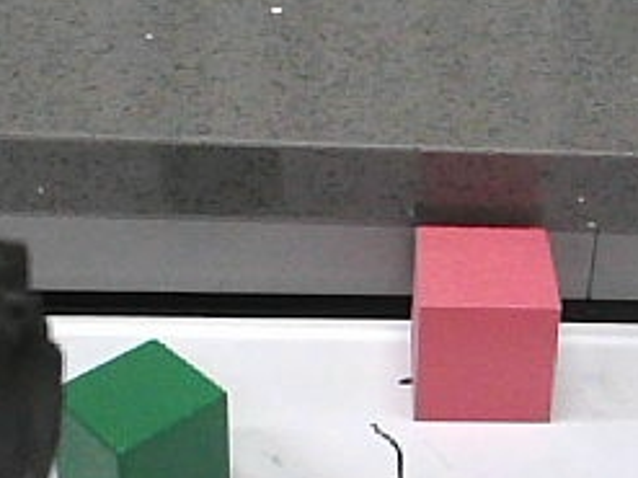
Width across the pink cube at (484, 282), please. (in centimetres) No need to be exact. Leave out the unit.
6

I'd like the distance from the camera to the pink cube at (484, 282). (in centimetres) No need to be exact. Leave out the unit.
53

